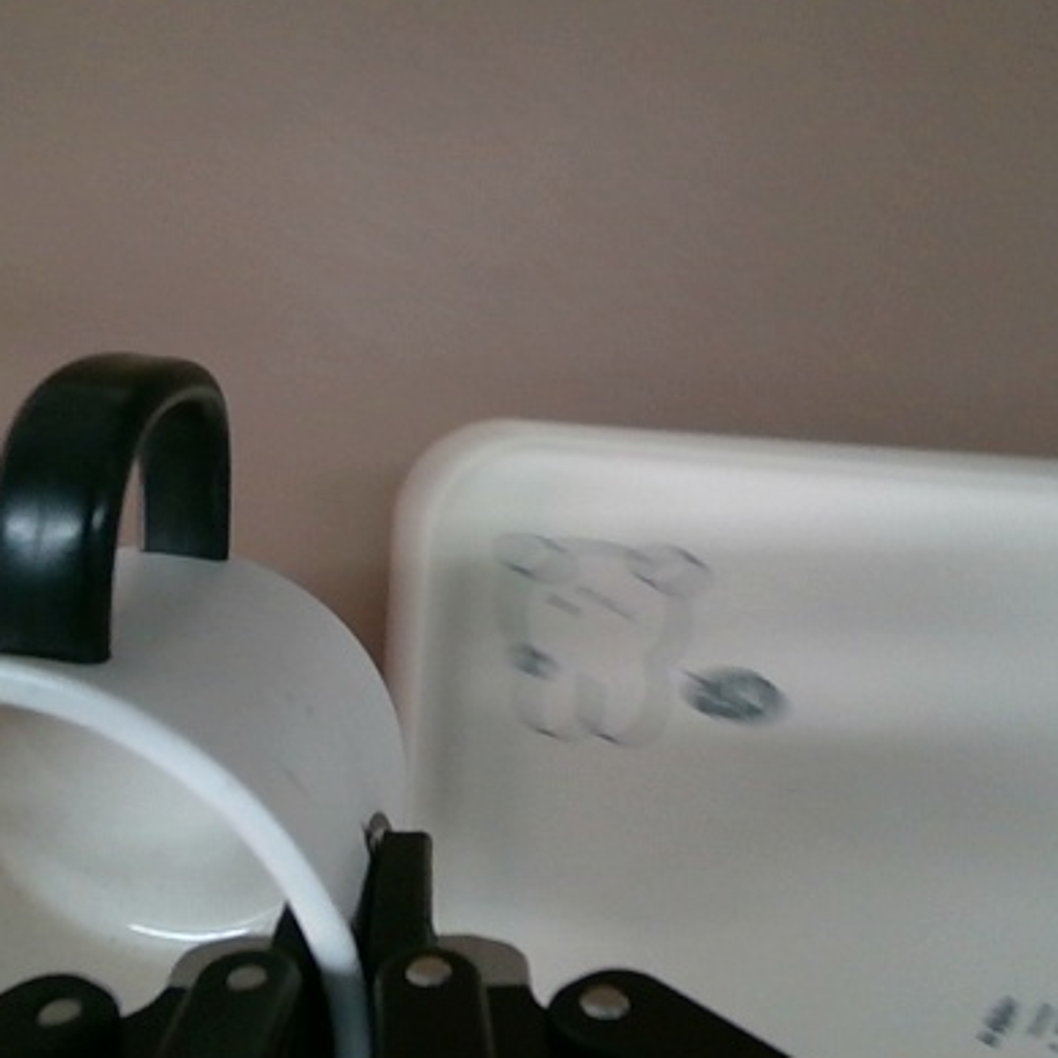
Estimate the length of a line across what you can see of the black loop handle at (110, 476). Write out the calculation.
True size ≈ 4.4 cm
Edge pixels: (98, 663), (118, 354)
Apparent size = √((118 − 98)² + (663 − 354)²) = 310 px
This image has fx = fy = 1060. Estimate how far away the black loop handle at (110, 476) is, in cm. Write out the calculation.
Depth = focal length × true size ÷ apparent size = 1060 × 4.4 ÷ 310 = 15.0 cm
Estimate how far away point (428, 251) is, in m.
0.325
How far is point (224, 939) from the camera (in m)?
0.209
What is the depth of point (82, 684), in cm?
13.5
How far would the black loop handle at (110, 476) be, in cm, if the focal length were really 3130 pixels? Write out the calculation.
Depth = focal length × true size ÷ apparent size = 3130 × 4.4 ÷ 310 = 44.4 cm
